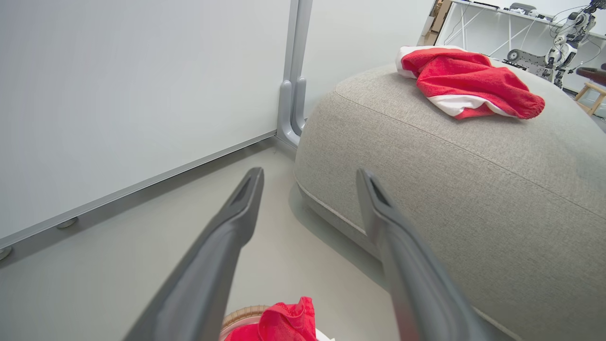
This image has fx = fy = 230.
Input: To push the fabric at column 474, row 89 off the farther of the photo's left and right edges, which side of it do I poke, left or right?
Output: Right.
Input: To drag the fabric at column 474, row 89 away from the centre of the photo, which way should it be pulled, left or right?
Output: Right.
